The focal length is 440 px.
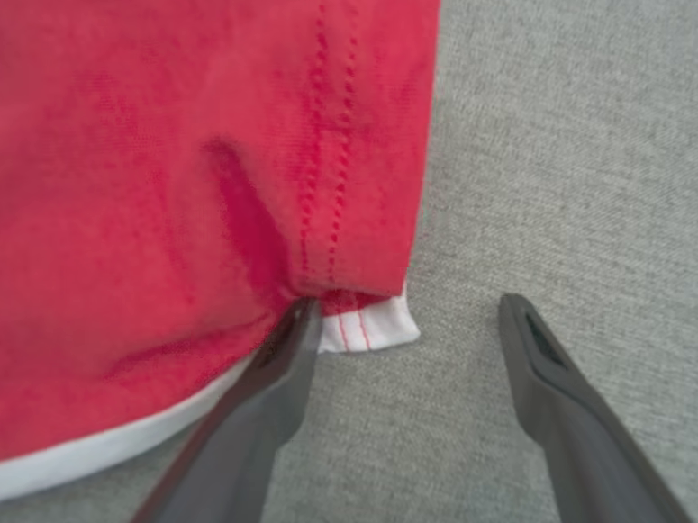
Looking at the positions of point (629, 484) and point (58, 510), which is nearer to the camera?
point (629, 484)

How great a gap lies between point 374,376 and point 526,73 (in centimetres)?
9.4

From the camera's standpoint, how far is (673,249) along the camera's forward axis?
10.5cm

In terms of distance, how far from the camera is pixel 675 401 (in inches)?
3.71

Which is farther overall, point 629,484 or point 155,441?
point 155,441

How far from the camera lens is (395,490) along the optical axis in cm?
9.3

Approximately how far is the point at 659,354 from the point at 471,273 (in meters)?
0.05

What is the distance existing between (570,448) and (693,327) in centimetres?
5.9

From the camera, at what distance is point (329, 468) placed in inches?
3.71

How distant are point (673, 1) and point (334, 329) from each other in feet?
0.49

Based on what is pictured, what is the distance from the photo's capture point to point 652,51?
0.13m

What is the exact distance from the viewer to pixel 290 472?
9.5cm

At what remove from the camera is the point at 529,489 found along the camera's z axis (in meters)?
0.09

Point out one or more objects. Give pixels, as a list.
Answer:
- garment (87, 221)

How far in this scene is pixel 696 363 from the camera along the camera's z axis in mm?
96

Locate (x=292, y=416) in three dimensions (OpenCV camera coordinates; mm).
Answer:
(-10, 29, 84)

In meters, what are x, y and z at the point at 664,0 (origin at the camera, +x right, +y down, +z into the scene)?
(0.101, -0.085, 0.134)

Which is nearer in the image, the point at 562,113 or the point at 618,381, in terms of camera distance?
the point at 618,381
